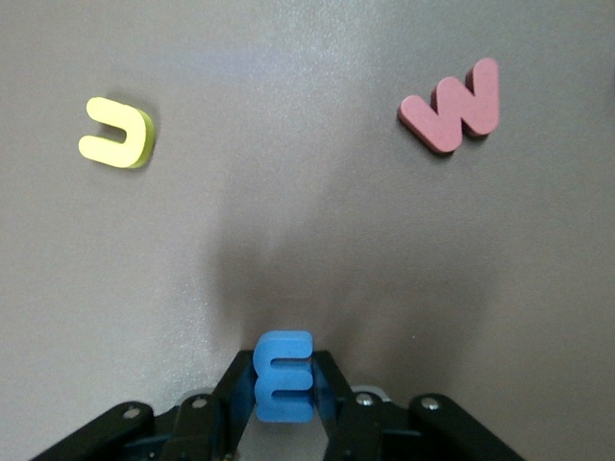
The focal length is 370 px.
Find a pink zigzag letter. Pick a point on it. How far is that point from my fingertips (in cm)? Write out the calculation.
Where the fingertips would meet: pixel (285, 367), depth ≈ 16.4 cm
Pink zigzag letter: pixel (475, 106), depth ≈ 12.9 cm
Forward = object depth - fingertip depth = 12.9 - 16.4 = -3.5 cm
Right of the fingertips ≈ 6.9 cm
Down from the fingertips ≈ -10.4 cm
Total distance = √(forward² + right² + down²) = √((-3.5)² + 6.9² + (-10.4)²) = 13.0 cm
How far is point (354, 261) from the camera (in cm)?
14.7
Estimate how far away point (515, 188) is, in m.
0.140
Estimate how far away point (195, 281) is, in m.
0.152
